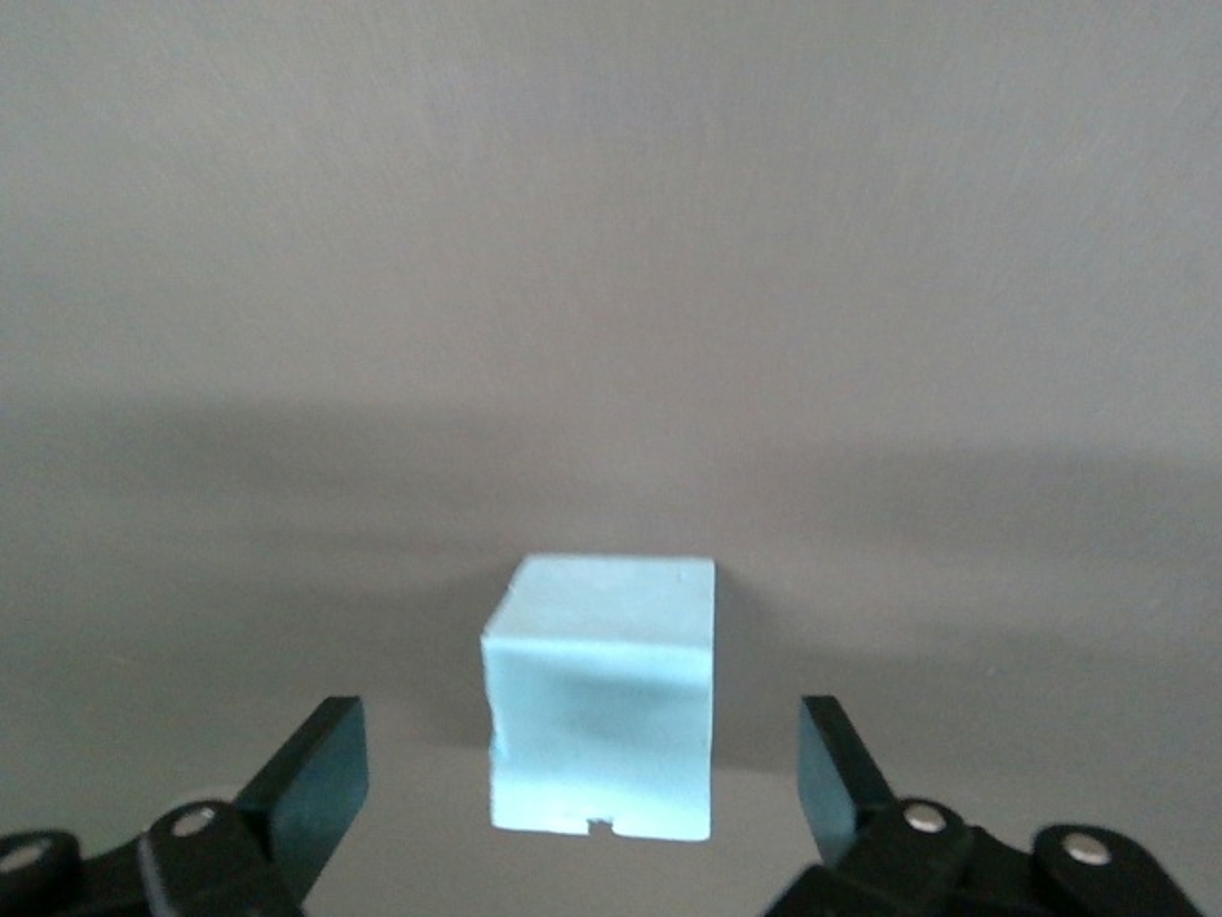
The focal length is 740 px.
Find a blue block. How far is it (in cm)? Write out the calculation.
Pixel: (606, 698)
Endpoints: (486, 694), (713, 700)
Size in pixels = √((713 − 486)² + (700 − 694)²) = 227 px
Physical size ≈ 5.4 cm
Depth = focal length × physical size ÷ size in pixels = 740 × 5.4 ÷ 227 = 17.6 cm
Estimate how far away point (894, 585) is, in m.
0.237
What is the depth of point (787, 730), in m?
0.253
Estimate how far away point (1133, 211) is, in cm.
20.5
